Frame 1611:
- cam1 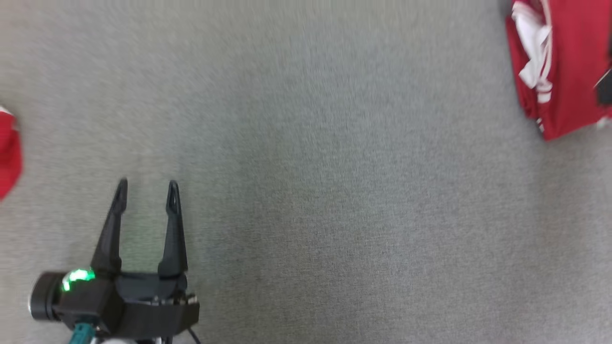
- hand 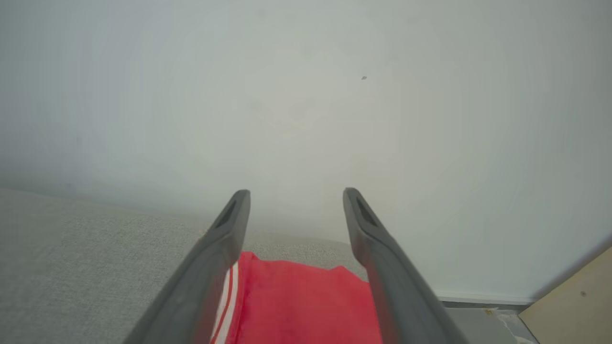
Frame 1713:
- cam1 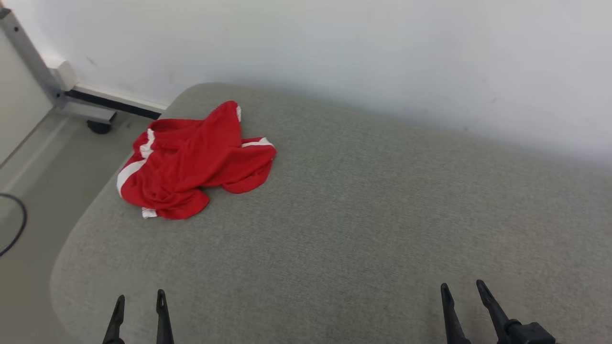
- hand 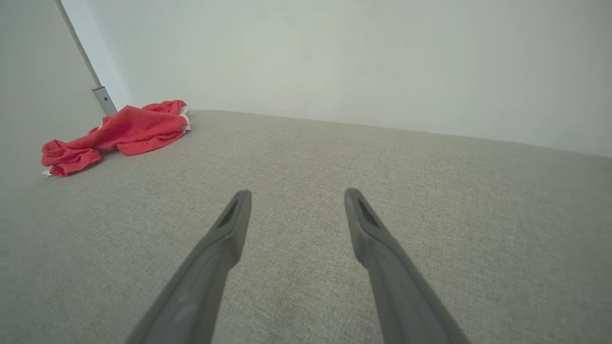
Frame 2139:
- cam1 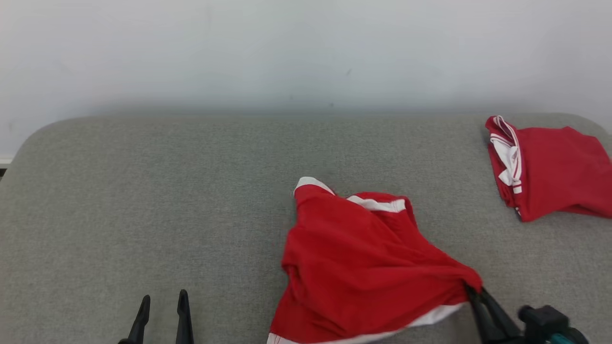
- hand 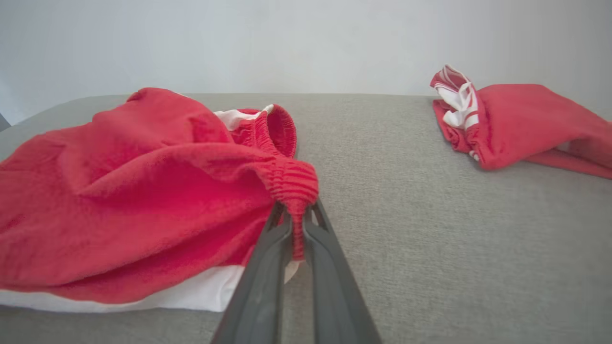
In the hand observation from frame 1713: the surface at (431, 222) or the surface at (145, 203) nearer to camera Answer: the surface at (431, 222)
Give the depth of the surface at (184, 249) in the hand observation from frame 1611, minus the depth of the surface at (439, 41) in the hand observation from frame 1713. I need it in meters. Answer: -0.173 m
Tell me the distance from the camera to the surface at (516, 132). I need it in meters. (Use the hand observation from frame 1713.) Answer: roughly 0.428 m
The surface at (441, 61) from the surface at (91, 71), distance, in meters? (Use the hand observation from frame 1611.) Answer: roughly 0.468 m
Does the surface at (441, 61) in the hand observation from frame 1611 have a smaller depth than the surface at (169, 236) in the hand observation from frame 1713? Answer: no
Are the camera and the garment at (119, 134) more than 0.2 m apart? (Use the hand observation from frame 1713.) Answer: yes
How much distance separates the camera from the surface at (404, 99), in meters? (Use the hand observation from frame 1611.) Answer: roughly 0.343 m
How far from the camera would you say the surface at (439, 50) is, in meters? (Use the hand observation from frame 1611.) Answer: roughly 0.314 m
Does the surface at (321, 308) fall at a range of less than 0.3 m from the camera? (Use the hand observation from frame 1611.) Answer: yes
